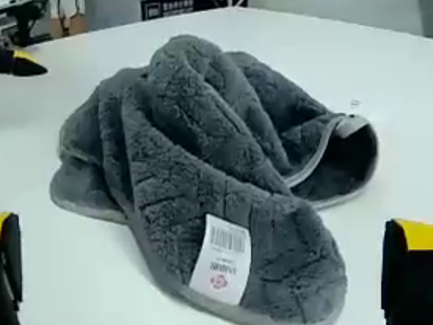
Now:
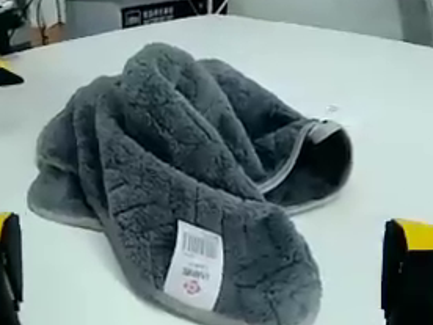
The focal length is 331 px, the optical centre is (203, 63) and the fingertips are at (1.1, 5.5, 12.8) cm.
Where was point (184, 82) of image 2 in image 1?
[212, 74]
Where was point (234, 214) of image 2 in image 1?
[262, 208]
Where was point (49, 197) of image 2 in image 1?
[72, 188]
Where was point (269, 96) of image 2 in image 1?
[295, 89]
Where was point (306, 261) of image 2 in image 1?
[333, 256]
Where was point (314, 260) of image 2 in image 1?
[341, 255]
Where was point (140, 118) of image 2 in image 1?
[168, 110]
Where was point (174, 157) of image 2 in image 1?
[203, 150]
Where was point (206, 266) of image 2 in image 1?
[233, 260]
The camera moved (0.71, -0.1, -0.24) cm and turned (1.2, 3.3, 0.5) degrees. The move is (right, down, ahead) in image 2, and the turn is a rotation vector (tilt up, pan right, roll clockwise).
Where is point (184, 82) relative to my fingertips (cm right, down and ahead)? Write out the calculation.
Same point in image 1: (212, 74)
Lens distortion: small
Without the rotation = (212, 74) rotated by (-1.2, -3.3, -0.5) degrees = (193, 81)
Parallax in x = 193 - 184 = 9 px, too small to triangulate
Estimated depth ≈ 24.4 cm
Right of the camera = (x - centre x) · depth / focal length = (184 - 203) · 24.4 / 331 = -1.4 cm
Down from the camera = (y - centre y) · depth / focal length = (82 - 63) · 24.4 / 331 = 1.4 cm
Offset = (right, down, depth) - fingertips = (-1.4, 1.4, 24.4) - (1.1, 5.5, 12.8) = (-2.5, -4.1, 11.6) cm
Would closing now pinch that exact spot? no
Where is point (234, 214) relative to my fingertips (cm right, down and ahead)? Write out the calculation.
Same point in image 1: (262, 208)
Lens distortion: too large to triangulate
Estimated depth ≈ 19.5 cm
Right of the camera ≈ 2.0 cm
Down from the camera ≈ 9.6 cm
Offset = (right, down, depth) - fingertips = (2.0, 9.6, 19.5) - (1.1, 5.5, 12.8) = (0.9, 4.1, 6.7) cm
Would closing now pinch that exact spot? no
